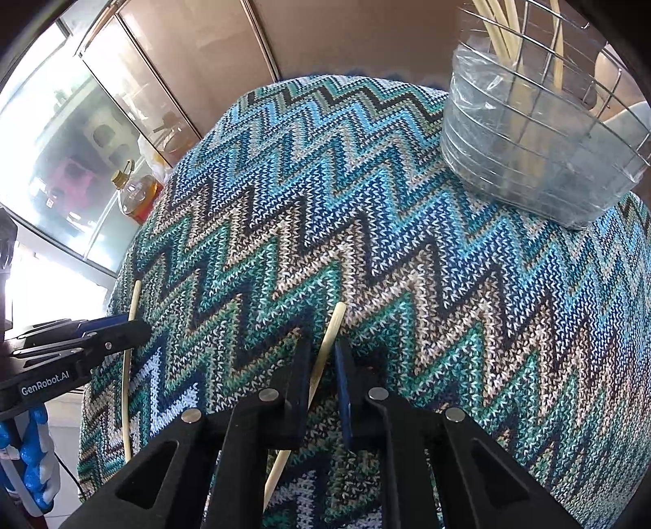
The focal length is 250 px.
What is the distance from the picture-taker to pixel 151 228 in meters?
0.170

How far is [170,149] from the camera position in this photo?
0.520m

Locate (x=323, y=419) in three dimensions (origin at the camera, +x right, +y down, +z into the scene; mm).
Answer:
(1, 67, 110)

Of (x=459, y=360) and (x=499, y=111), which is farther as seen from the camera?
(x=459, y=360)

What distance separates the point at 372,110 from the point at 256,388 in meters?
0.221

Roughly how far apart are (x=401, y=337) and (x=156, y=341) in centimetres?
15.5

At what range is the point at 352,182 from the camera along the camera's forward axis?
0.148 m

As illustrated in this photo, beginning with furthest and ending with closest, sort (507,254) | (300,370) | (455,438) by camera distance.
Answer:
(507,254), (300,370), (455,438)

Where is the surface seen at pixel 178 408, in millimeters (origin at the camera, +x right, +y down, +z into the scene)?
(-90, 78, 124)

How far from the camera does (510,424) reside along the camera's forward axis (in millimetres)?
86

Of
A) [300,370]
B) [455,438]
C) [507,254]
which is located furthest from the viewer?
[507,254]

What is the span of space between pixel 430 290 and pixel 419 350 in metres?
0.031

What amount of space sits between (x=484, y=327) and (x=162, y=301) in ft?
0.653

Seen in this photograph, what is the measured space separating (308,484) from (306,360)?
71mm

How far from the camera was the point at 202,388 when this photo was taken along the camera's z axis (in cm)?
12.5

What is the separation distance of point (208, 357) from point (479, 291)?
0.507ft

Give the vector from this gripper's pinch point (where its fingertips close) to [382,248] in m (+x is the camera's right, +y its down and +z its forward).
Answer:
(0.031, -0.055, 0.002)

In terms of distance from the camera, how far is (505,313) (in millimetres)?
106

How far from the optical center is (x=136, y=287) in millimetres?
158

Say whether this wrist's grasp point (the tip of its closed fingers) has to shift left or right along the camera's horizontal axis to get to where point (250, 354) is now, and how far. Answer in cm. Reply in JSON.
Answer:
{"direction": "left", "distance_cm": 4.0}

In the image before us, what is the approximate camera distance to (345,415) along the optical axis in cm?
7.6

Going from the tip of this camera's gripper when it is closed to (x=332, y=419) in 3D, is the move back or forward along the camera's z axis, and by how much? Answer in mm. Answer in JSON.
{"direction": "back", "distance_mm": 20}

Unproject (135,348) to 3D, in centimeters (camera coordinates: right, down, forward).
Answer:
(-13.9, 4.9, 14.4)

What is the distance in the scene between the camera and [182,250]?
15.9 centimetres

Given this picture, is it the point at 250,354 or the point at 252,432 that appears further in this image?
the point at 250,354

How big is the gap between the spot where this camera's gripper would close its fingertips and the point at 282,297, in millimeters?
37

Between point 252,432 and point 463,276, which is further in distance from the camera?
point 463,276
